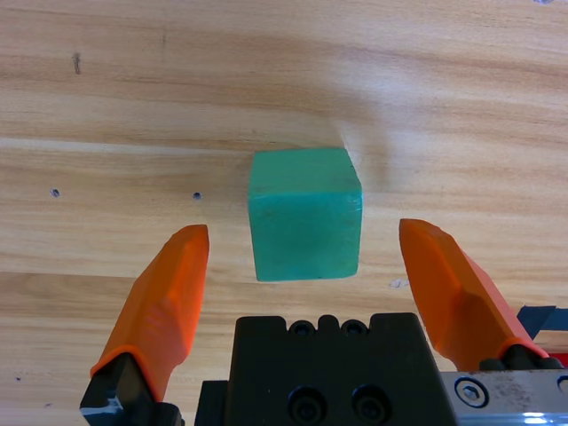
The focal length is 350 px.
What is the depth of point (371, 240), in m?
0.180
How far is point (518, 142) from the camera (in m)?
0.152
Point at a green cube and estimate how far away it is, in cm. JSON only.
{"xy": [305, 214], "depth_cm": 12.3}
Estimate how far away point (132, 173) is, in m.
0.159
